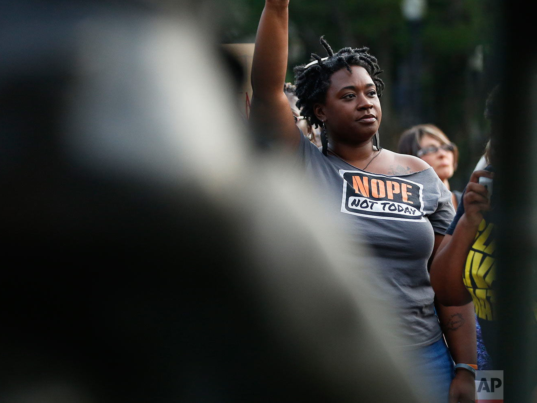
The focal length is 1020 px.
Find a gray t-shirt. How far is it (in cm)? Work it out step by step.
Position in the image: (389, 233)
Edges: (301, 135), (440, 337)
Apparent size = sqrt((440 - 301)^2 + (337 - 135)^2) = 245 px
True size: about 64.4 cm
Depth = focal length * true size / apparent size = 1020 * 64.4 / 245 = 268.1 cm
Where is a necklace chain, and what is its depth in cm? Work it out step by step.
Position in the image: (367, 164)
Edges: (328, 149), (376, 157)
Apparent size = sqrt((376 - 328)^2 + (157 - 149)^2) = 49 px
True size: about 13.3 cm
Depth = focal length * true size / apparent size = 1020 * 13.3 / 49 = 276.9 cm
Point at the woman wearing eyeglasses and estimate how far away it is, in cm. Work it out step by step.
Position in the image: (443, 168)
Edges: (423, 124), (491, 368)
Apparent size = sqrt((491 - 423)^2 + (368 - 124)^2) = 253 px
True size: about 100.7 cm
Depth = focal length * true size / apparent size = 1020 * 100.7 / 253 = 406.0 cm
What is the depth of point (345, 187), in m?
2.689
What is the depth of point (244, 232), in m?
1.953
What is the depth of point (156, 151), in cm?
193.4
